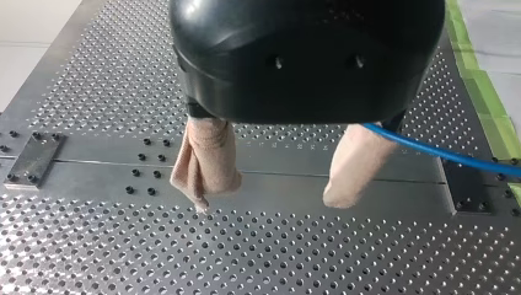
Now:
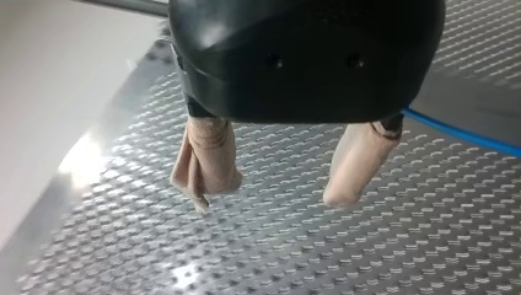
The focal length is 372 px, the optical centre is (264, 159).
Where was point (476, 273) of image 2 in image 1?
out of view
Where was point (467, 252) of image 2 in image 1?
out of view
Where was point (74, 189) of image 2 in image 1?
out of view
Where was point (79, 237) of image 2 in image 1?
out of view
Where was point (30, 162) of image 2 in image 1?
out of view
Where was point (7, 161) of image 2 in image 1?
out of view
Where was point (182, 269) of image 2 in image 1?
out of view
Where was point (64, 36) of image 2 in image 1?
out of view
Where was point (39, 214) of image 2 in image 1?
out of view
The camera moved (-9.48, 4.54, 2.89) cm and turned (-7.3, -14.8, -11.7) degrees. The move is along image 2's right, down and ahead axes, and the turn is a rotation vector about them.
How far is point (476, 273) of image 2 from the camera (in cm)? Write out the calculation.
In image 1: out of view, so can't triangulate
Estimated depth ≈ 37.9 cm
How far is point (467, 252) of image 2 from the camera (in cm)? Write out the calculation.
In image 1: out of view, so can't triangulate
Estimated depth ≈ 39.2 cm
